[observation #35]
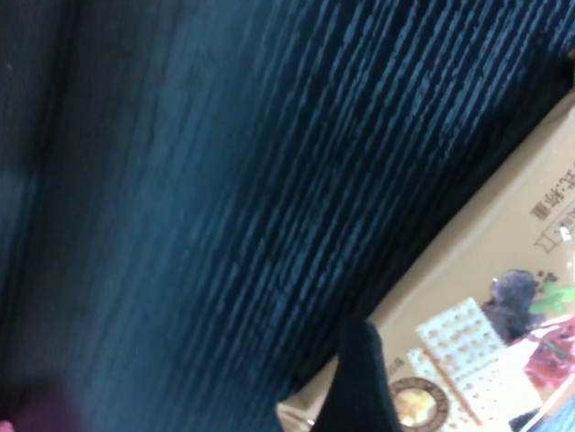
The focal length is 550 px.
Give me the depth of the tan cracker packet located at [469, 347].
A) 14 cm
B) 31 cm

A

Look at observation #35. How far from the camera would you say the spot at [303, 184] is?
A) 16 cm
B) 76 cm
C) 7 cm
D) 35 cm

A

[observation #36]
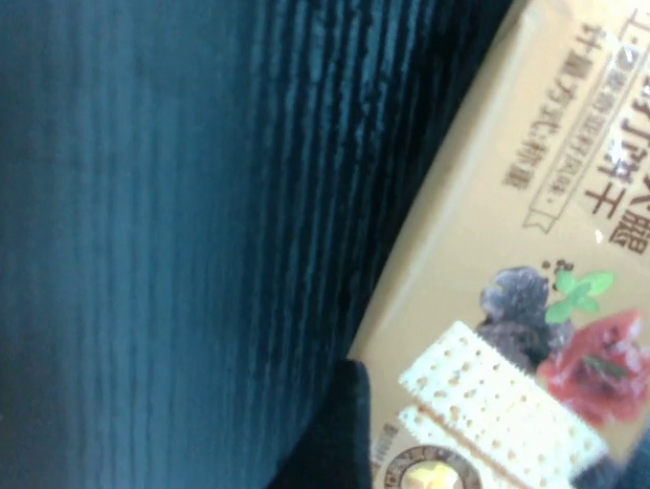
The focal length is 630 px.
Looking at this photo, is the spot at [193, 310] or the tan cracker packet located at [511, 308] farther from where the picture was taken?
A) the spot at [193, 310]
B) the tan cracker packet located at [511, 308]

A

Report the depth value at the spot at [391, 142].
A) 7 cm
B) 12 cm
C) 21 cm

B

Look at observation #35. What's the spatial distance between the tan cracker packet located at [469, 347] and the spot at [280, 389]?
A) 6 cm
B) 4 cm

A

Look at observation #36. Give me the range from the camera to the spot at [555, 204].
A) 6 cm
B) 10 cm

B

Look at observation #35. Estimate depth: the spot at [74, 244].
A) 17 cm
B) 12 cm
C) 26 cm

A

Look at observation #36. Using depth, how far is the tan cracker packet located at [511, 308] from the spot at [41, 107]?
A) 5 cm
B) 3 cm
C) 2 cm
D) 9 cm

D

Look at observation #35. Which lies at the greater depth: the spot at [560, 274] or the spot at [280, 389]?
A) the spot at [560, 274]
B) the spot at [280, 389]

B

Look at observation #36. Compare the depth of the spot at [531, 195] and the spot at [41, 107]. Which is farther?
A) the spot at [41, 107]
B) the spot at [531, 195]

A

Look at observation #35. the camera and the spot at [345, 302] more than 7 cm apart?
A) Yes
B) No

A

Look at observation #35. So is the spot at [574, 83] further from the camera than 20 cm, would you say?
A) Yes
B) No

B

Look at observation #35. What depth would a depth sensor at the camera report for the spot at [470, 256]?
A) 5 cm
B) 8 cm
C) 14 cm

C

